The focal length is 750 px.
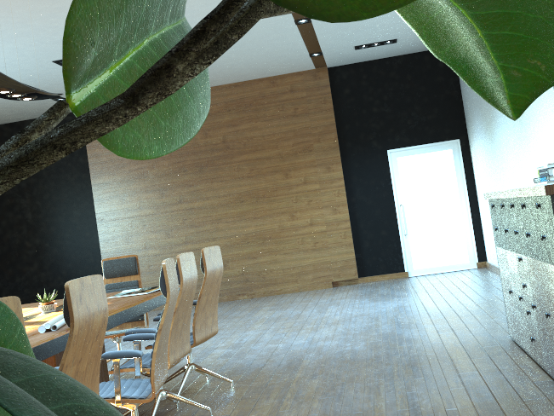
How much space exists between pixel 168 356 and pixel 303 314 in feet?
16.7

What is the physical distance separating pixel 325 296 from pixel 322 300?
514 mm

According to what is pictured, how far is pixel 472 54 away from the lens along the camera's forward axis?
58 cm

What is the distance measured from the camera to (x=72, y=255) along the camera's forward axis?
13483 millimetres

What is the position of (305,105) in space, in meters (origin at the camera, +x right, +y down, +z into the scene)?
(0.49, -1.75, 12.83)

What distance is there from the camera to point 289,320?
9.39 meters

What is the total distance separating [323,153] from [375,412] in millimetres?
8410

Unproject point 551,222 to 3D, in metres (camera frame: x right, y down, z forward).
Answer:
(1.51, 0.08, 4.20)

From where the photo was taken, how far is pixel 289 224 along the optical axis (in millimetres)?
12870

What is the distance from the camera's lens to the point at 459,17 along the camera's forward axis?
0.54 metres

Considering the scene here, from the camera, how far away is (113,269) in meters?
7.60

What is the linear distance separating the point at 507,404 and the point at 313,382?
5.56ft

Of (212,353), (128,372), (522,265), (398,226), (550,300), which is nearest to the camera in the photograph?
(550,300)

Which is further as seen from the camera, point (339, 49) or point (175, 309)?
point (339, 49)

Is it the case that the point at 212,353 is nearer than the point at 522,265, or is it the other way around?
the point at 522,265

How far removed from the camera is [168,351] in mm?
4913

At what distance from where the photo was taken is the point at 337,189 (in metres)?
12.8

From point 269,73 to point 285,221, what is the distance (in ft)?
8.22

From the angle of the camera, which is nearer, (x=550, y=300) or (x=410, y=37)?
(x=550, y=300)

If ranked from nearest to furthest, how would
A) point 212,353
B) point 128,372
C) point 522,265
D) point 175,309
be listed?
1. point 175,309
2. point 522,265
3. point 128,372
4. point 212,353

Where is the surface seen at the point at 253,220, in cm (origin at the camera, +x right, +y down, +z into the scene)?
(-41, 21, 1295)

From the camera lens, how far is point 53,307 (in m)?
5.92

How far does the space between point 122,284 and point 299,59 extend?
5609mm
